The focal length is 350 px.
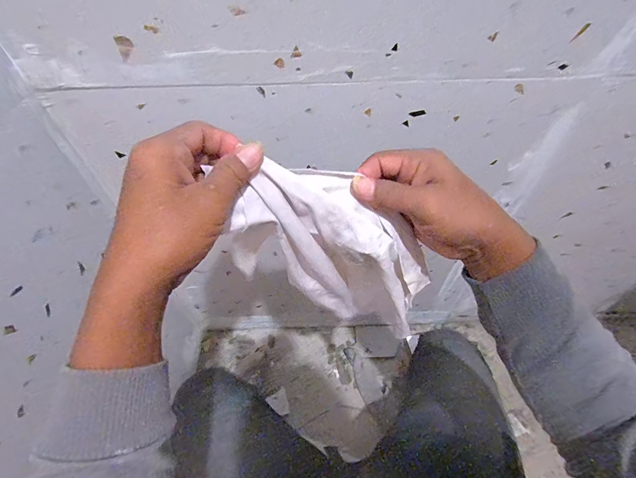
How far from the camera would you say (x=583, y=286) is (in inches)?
27.75

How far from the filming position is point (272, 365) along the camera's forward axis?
804mm

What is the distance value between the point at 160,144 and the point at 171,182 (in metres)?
0.024

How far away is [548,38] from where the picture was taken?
34.5cm

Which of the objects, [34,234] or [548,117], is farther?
[548,117]

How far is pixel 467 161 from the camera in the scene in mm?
460

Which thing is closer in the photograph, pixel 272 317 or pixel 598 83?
pixel 598 83

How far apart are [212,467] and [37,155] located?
16.96 inches

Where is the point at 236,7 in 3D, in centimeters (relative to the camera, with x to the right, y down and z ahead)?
(-7.3, -20.7, 31.8)

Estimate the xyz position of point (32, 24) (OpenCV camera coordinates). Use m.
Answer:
(-0.262, -0.196, 0.330)

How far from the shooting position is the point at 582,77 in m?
0.367

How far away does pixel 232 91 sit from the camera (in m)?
0.380

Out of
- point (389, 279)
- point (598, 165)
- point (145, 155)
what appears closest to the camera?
point (145, 155)

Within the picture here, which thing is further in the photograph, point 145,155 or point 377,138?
point 377,138

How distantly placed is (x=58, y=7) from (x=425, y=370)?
686 millimetres

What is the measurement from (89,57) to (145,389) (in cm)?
32.4

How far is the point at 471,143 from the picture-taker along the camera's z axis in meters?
0.438

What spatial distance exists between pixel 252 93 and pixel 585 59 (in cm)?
34.3

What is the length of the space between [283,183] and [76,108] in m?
0.292

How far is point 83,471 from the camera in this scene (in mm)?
184

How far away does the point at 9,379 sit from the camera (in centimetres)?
33.7

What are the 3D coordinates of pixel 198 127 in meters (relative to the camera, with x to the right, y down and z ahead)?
(-0.080, -0.075, 0.237)

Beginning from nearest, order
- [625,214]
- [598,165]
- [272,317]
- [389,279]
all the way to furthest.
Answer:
[389,279] < [598,165] < [625,214] < [272,317]
